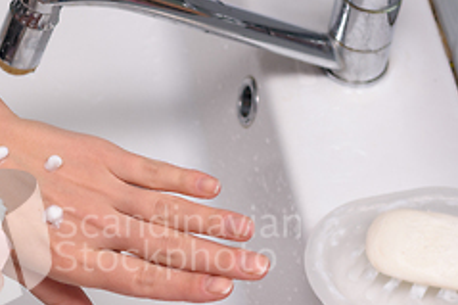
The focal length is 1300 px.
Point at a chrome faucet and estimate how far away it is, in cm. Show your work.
Position in the image: (330, 48)
Edge pixels: (8, 14), (399, 2)
Size in the image = sqrt((399 - 8)^2 + (14 - 2)^2) = 391 px
True size: about 21.8 cm
Distance = focal length * true size / size in the image = 1300 * 21.8 / 391 = 72.5 cm
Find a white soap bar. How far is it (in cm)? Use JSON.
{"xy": [437, 250], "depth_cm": 68.9}
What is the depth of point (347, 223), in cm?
73.1
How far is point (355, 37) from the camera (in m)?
0.75
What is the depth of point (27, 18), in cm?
70.6
